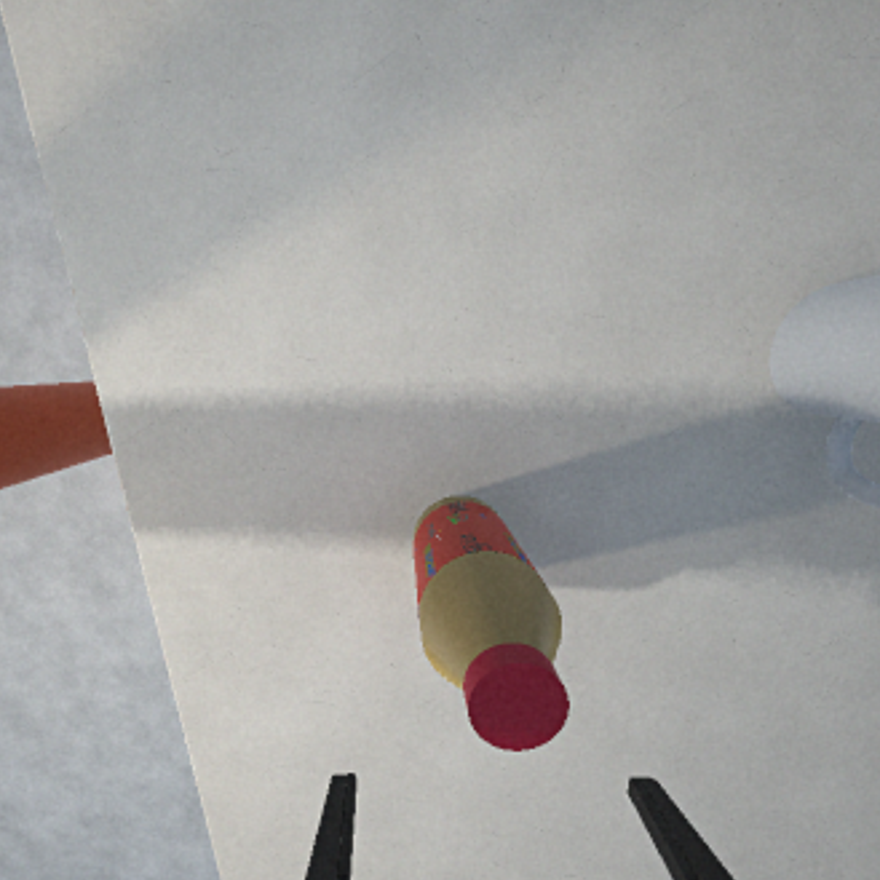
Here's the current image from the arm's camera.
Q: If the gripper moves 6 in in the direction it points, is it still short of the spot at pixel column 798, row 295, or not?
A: Yes
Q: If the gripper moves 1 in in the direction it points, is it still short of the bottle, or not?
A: Yes
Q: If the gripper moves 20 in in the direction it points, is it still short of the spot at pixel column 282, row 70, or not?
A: No
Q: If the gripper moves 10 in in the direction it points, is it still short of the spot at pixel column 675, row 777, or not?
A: No
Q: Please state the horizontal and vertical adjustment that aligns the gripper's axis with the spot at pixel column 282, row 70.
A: Move the gripper 3 in left and 9 in up.
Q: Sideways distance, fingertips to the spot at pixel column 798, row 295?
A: It comes to 7 in right.
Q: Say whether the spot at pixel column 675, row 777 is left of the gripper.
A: No
